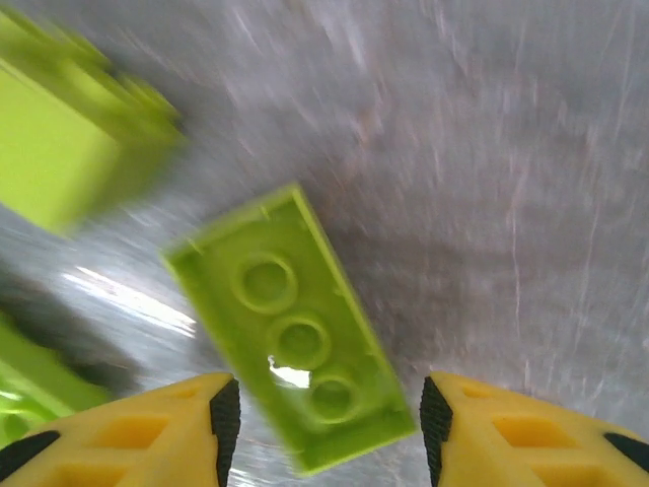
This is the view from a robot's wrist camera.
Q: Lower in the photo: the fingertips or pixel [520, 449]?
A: pixel [520, 449]
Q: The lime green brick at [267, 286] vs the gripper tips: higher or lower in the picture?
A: higher
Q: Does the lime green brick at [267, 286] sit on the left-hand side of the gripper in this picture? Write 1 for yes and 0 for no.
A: 1
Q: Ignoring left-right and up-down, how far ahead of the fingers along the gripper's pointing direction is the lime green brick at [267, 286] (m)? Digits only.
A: 0.005
